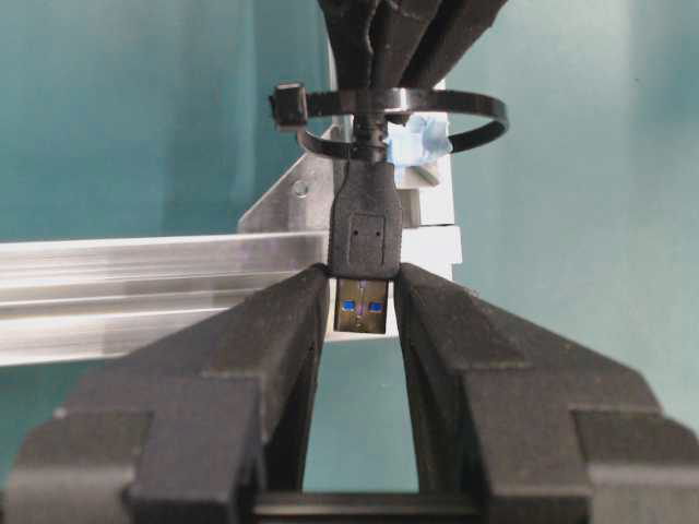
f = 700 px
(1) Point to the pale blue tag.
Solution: [421, 140]
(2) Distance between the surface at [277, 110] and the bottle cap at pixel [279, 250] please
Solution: This image doesn't seem to have a bottle cap in it.
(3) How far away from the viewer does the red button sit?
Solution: I can't find the red button in this picture.
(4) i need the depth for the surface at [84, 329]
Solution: Roughly 12.2 centimeters from the viewpoint.
